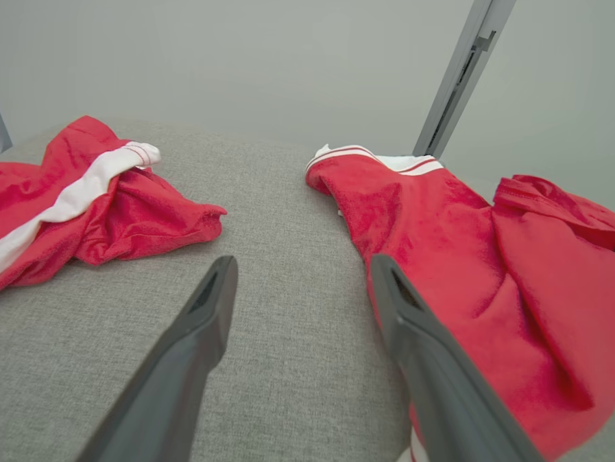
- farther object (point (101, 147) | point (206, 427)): point (101, 147)
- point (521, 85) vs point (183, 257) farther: point (521, 85)
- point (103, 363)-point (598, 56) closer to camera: point (103, 363)
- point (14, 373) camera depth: 16 cm
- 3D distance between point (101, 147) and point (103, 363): 15 cm
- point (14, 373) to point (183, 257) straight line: 11 cm
